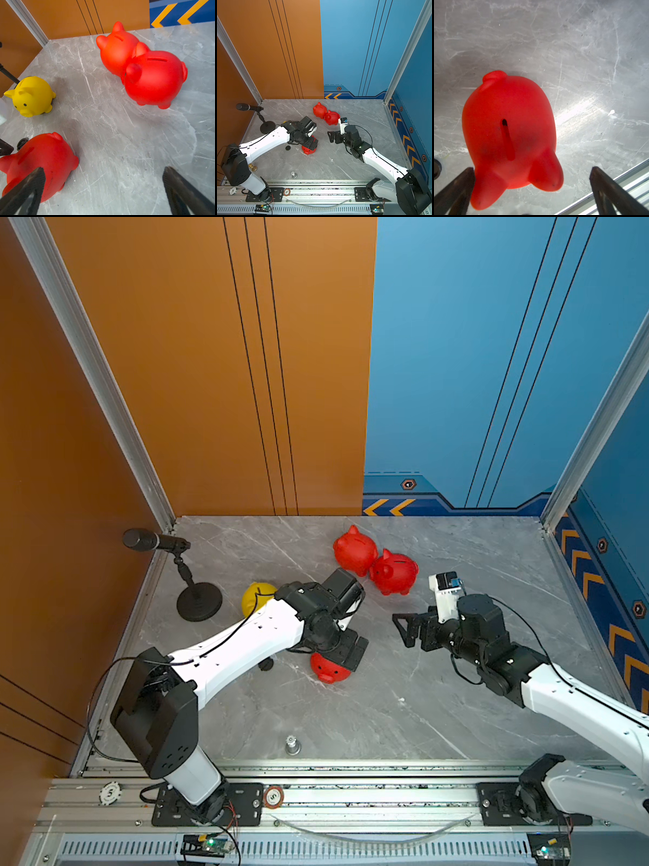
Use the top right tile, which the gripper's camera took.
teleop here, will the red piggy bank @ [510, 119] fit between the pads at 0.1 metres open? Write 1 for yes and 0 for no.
1
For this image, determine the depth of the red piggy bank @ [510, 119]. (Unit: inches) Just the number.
4.0
